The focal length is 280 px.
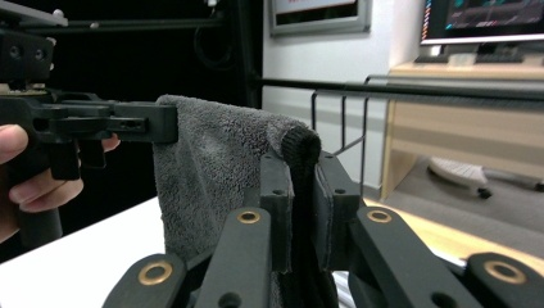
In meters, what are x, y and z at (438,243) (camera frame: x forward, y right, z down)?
(0.444, 0.267, 0.143)

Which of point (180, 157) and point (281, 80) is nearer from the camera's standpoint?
point (180, 157)

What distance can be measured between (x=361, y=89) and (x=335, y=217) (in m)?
1.175

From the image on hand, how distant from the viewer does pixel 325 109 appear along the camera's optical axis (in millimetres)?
1633

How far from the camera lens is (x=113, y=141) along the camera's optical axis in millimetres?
214

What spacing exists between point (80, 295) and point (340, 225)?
1.484 feet

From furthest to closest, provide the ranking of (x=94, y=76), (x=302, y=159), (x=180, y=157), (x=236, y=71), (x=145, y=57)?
(x=236, y=71) > (x=145, y=57) > (x=94, y=76) > (x=180, y=157) > (x=302, y=159)

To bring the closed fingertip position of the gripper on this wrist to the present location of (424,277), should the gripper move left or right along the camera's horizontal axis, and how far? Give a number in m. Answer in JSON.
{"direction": "right", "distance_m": 0.019}

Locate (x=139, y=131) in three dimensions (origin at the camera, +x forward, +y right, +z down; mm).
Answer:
(182, -87, -15)

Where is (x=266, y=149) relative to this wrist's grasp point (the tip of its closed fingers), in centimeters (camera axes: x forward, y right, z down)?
(0.3, -1.1, -0.8)

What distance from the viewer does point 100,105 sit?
182 mm

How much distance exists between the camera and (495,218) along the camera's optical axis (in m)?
1.386

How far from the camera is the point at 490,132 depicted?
118.7 cm

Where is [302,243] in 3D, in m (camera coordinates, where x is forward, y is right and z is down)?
(0.092, 0.010, 0.030)

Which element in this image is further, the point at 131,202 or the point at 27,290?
the point at 131,202

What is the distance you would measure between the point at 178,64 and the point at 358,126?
39.64 inches

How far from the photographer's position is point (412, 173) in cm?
187.4

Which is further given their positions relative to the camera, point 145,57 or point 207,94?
point 207,94

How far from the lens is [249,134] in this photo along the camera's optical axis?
5.09 inches

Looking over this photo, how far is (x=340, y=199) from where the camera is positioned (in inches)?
2.98

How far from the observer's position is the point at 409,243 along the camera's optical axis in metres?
0.060

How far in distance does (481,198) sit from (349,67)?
104.6cm

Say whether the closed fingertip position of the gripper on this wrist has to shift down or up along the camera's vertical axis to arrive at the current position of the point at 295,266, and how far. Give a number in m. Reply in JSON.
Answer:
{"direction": "down", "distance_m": 0.030}

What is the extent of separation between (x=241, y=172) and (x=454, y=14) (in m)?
1.782

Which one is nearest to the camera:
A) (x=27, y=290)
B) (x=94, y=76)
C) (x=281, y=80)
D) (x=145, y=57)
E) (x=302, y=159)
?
(x=302, y=159)

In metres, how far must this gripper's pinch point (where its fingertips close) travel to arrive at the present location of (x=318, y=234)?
0.033

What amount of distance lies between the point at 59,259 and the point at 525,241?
1.686 metres
